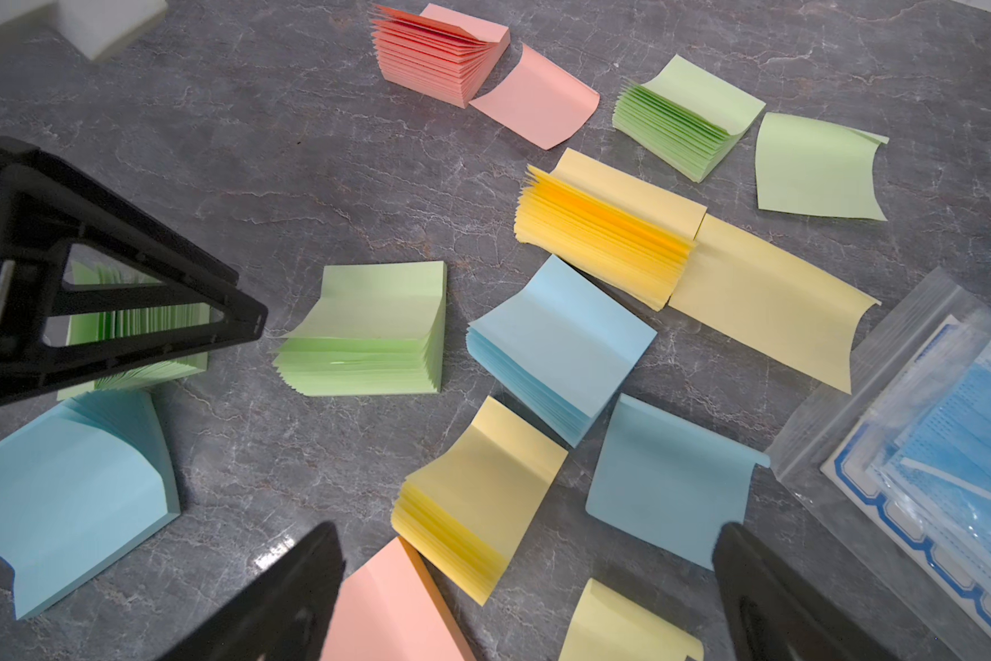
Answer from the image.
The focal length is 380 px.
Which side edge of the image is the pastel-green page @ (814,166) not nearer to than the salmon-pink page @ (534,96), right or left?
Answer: Left.
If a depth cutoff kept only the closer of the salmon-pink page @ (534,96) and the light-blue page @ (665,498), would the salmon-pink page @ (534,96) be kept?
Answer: No.
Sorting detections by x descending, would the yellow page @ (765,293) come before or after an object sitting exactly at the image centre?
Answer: Before.
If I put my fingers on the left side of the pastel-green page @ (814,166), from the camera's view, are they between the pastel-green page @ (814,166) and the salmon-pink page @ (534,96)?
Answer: Yes.
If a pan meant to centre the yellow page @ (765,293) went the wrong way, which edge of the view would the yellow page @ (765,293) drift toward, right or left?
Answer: Right.
